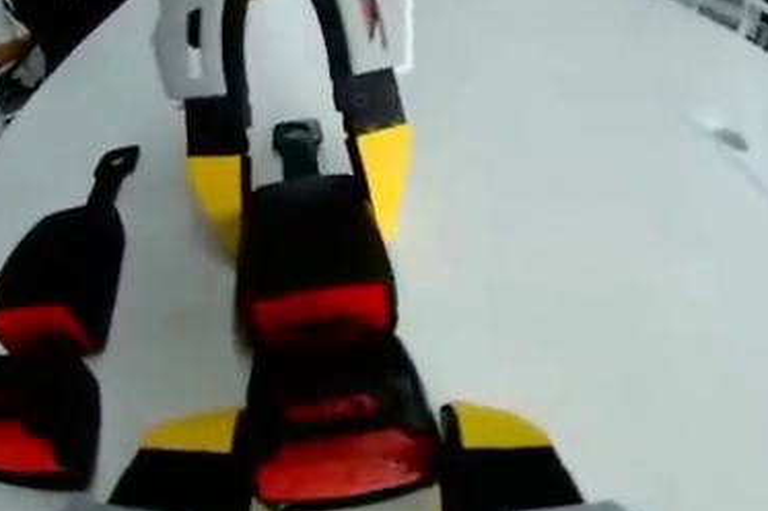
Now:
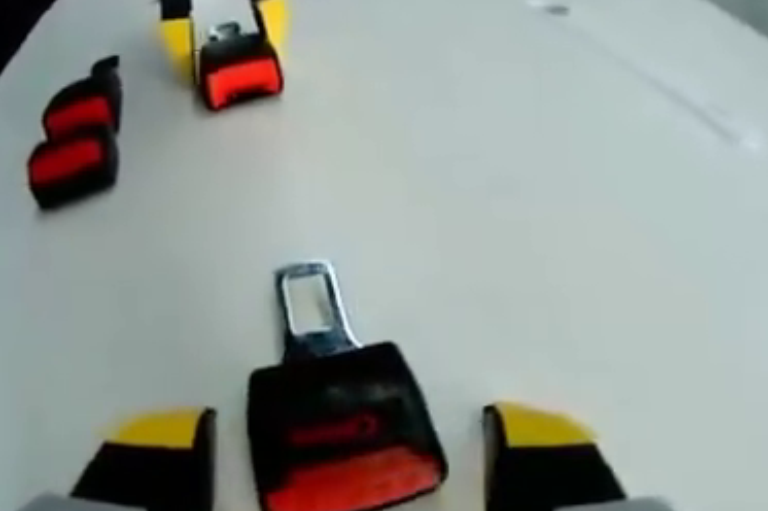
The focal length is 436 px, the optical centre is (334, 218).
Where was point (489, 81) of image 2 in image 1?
[689, 305]
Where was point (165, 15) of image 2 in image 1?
[194, 143]
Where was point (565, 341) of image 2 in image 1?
out of view
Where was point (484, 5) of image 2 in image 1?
[649, 122]
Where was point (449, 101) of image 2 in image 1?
[646, 361]
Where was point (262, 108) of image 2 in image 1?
hidden
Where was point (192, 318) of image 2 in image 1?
out of view
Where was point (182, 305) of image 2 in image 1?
out of view
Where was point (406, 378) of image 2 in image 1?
on the gripper
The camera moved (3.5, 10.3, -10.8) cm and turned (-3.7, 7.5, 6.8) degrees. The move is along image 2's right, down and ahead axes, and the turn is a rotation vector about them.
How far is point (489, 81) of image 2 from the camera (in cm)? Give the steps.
In image 1: (689, 305)
Lens distortion: too large to triangulate
Depth by eye ≈ 27.1 cm
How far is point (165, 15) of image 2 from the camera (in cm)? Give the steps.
In image 1: (194, 143)
Lens distortion: too large to triangulate
Depth by eye ≈ 24.8 cm
